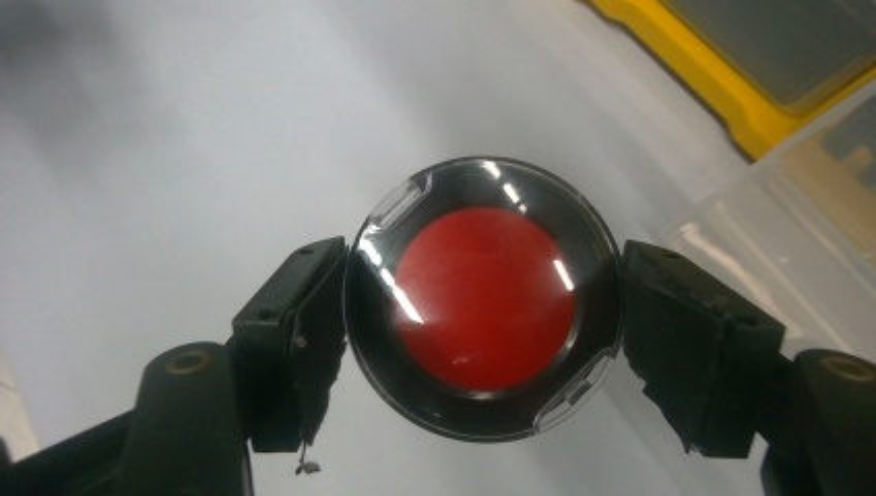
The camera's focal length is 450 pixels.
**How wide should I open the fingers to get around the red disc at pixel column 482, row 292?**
roughly 3.3 centimetres

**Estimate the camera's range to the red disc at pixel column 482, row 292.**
roughly 8.3 centimetres

